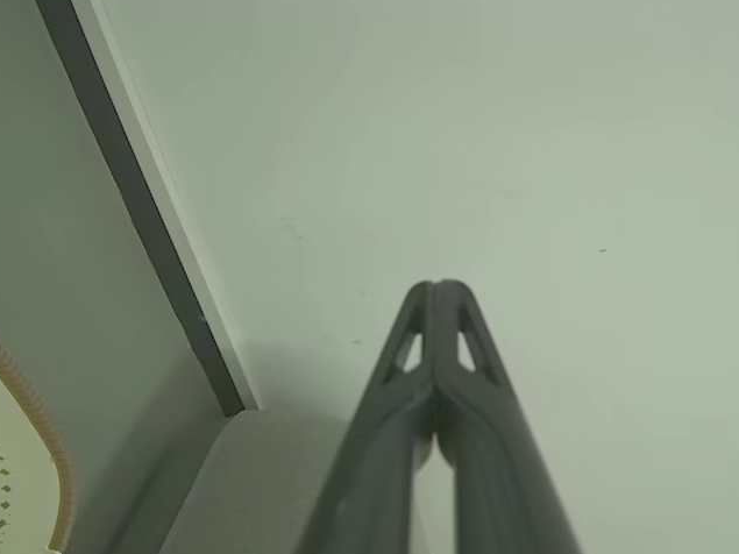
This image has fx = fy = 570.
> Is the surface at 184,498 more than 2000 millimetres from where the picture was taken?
no
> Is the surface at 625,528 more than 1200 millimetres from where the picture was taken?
no
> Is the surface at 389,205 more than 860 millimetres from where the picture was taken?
no
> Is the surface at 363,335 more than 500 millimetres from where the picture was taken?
yes
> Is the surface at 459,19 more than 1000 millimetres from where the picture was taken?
no
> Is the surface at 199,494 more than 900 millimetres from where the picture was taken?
no
